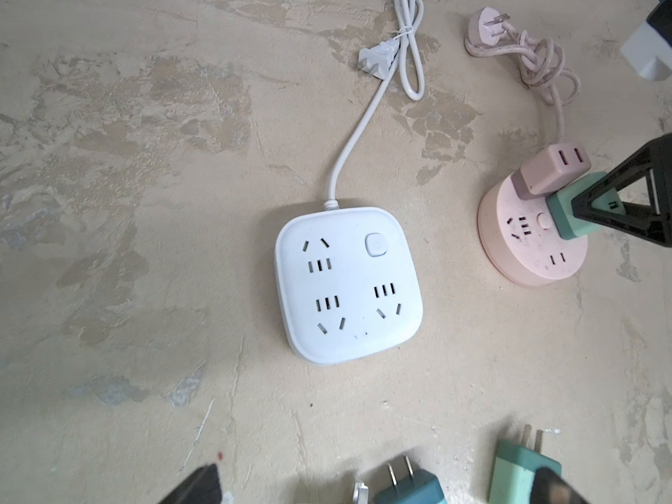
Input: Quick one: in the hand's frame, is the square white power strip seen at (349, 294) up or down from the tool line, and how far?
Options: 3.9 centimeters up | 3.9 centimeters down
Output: 3.9 centimeters down
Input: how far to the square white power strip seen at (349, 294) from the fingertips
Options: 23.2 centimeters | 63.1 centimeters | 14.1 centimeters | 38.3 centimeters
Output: 14.1 centimeters
